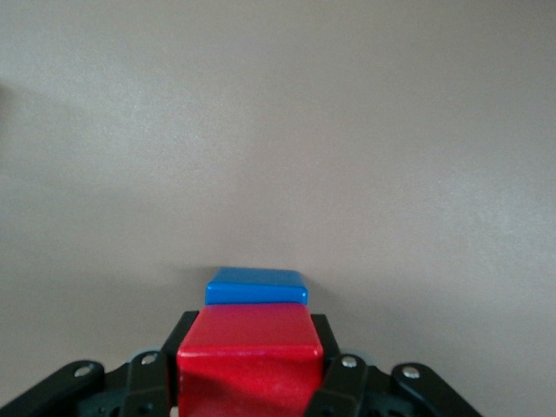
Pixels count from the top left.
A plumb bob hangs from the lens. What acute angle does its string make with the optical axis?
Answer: 2°.
